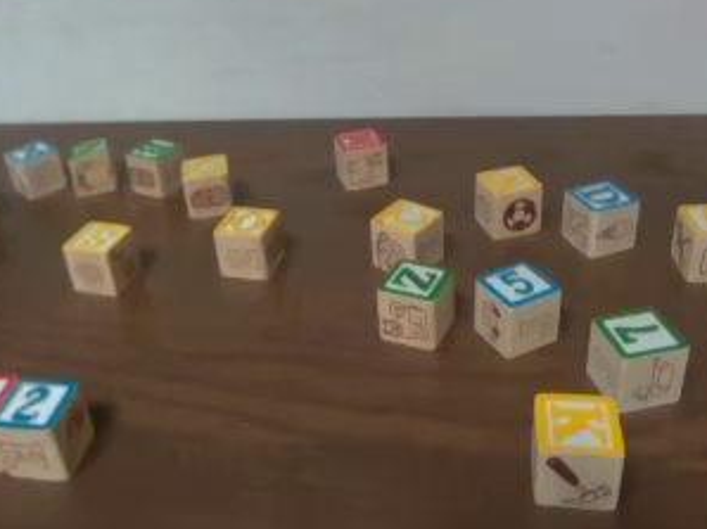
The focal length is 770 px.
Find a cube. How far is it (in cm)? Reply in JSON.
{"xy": [518, 300], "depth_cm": 35.5}
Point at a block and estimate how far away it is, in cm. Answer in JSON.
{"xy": [575, 430], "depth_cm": 28.6}
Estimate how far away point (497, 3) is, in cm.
56.7
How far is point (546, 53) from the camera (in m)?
0.58
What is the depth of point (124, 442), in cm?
34.3
